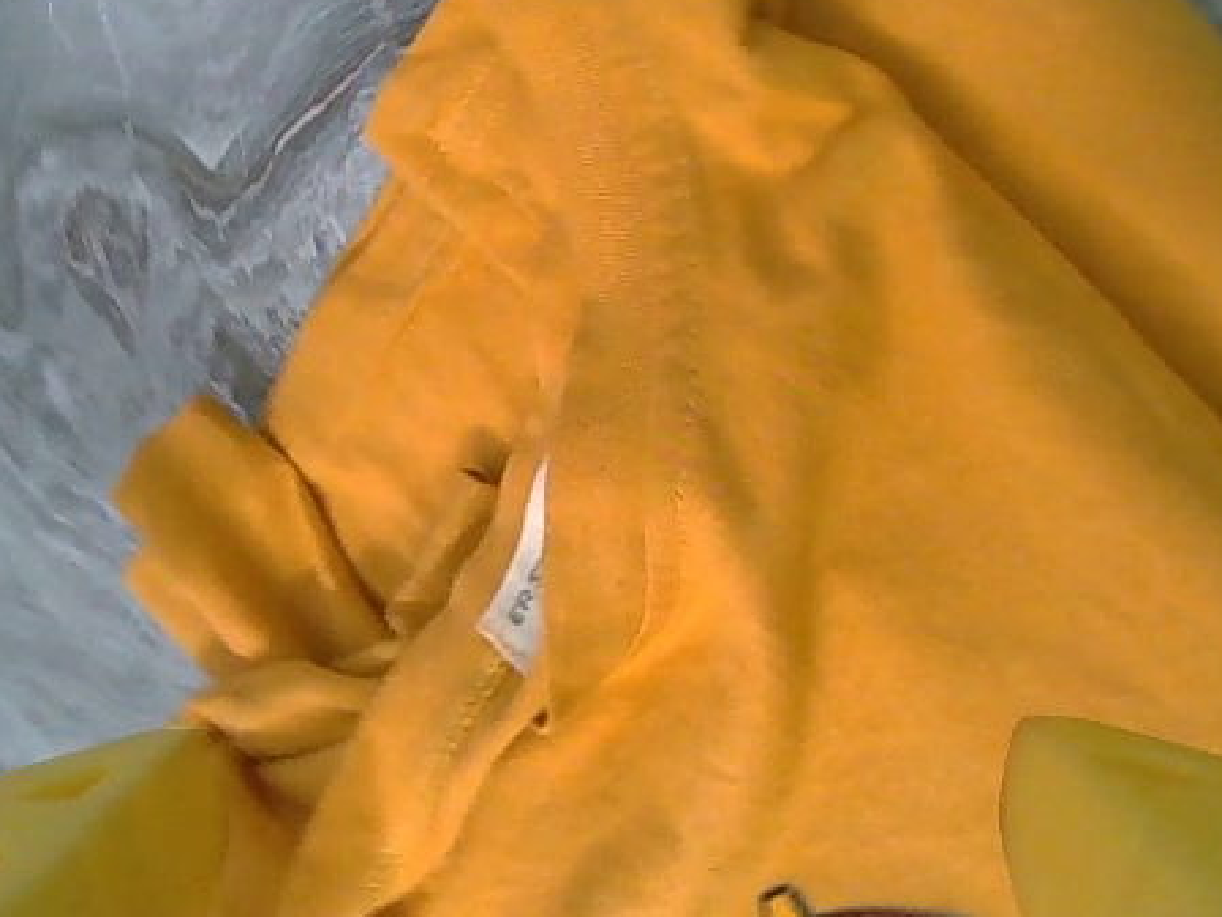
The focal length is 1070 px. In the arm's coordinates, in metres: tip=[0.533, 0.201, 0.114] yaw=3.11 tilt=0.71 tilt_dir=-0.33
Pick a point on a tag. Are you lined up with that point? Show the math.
Tag: at (510, 624)
Where the gripper would land, going straight down: (947, 519)
Offset right in the image ≈ -0.073 m
Offset up in the image ≈ -0.032 m
Image right, in the arm's axes = (cos(yaw), sin(yaw)) = (cos(3.11), sin(3.11)) = (-1.000, 0.032)
Image up, in the arm's axes = (-sin(yaw), cos(yaw)) = (-0.032, -1.000)
Move = offset right · image right + offset up · image up = -0.073 · (-1.000, 0.032) + (-0.032) · (-0.032, -1.000) = (0.074, 0.030) m
Target = tip + move = (0.533, 0.201) + (0.074, 0.030) = (0.607, 0.231) m
Length of the move = √(0.074² + 0.030²) = 0.080 m
Lined up (within 0.02 m)? 0.080 ≥ 0.02, so no
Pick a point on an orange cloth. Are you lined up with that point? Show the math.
Orange cloth: at (970, 371)
Where the gripper would land, going straight down: (947, 519)
Offset right in the image ≈ 0.002 m
Offset up in the image ≈ 0.022 m
Image right, in the arm's axes = (cos(yaw), sin(yaw)) = (cos(3.11), sin(3.11)) = (-1.000, 0.032)
Image up, in the arm's axes = (-sin(yaw), cos(yaw)) = (-0.032, -1.000)
Move = offset right · image right + offset up · image up = 0.002 · (-1.000, 0.032) + 0.022 · (-0.032, -1.000) = (-0.003, -0.022) m
Target = tip + move = (0.533, 0.201) + (-0.003, -0.022) = (0.530, 0.179) m
Length of the move = √((-0.003)² + (-0.022)²) = 0.022 m
Lined up (within 0.02 m)? 0.022 ≥ 0.02, so no
